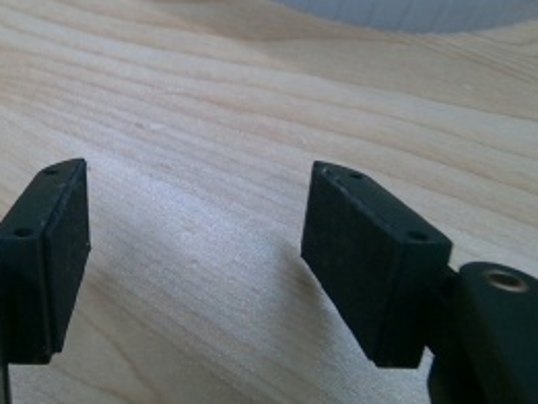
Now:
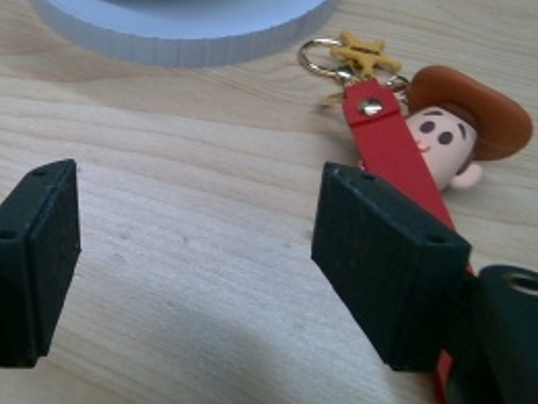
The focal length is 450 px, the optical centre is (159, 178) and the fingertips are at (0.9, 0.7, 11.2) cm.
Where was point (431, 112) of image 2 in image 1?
out of view
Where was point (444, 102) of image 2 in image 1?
out of view
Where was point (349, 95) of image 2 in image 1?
out of view
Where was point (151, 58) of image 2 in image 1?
[362, 16]
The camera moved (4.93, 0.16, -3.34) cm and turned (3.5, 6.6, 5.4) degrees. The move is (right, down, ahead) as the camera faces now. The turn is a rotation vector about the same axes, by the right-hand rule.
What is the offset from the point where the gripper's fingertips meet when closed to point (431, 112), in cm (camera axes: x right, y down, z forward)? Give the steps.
Match in image 1: out of view, so can't triangulate
Depth ~ 14.7 cm
Right of the camera = (x - centre x) * depth / focal length = (431 - 159) * 14.7 / 450 = 8.9 cm
Down from the camera = (y - centre y) * depth / focal length = (112 - 178) * 14.7 / 450 = -2.2 cm
From the fingertips = (right, down, depth) - fingertips = (8.9, -2.2, 14.7) - (0.9, 0.7, 11.2) = (8.0, -2.9, 3.5) cm
Would the fingertips close on that exact spot? no
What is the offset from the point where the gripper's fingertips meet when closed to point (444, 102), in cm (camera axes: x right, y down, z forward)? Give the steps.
Match in image 1: out of view, so can't triangulate
Depth ~ 14.8 cm
Right of the camera = (x - centre x) * depth / focal length = (444 - 159) * 14.8 / 450 = 9.4 cm
Down from the camera = (y - centre y) * depth / focal length = (102 - 178) * 14.8 / 450 = -2.5 cm
From the fingertips = (right, down, depth) - fingertips = (9.4, -2.5, 14.8) - (0.9, 0.7, 11.2) = (8.5, -3.2, 3.6) cm
Would the fingertips close on that exact spot? no
